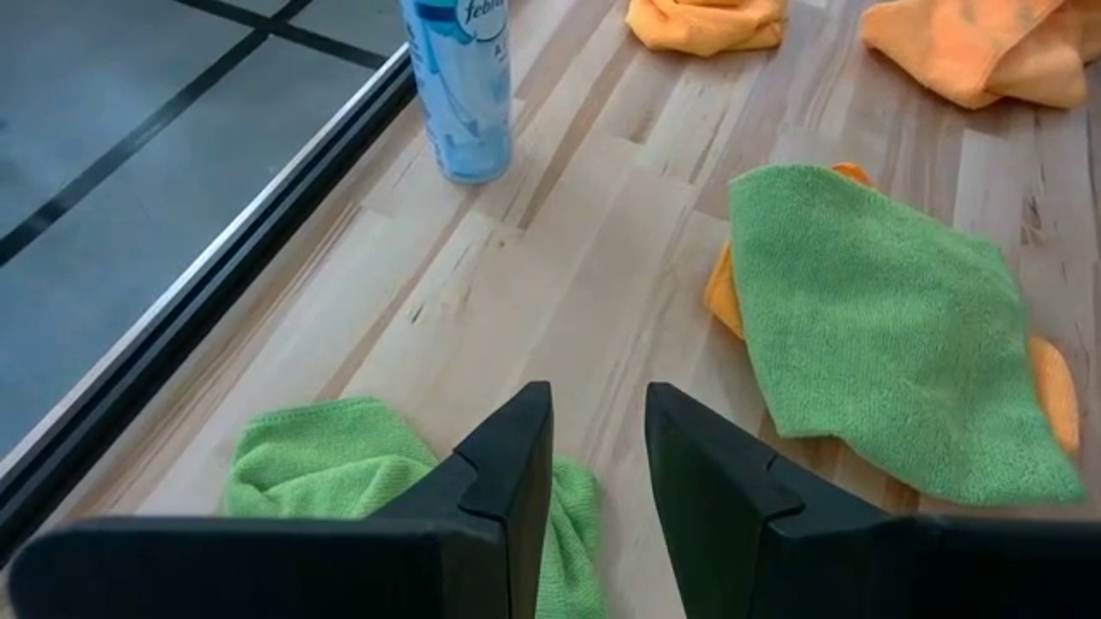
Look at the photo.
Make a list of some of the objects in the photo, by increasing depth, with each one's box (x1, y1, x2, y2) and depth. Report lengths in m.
- green cloth: [729, 165, 1084, 506]; 0.284 m
- green cloth: [225, 399, 604, 619]; 0.288 m
- blue spray can: [401, 0, 511, 184]; 0.304 m
- orange cloth: [704, 163, 1080, 454]; 0.310 m
- orange cloth: [862, 0, 1101, 108]; 0.431 m

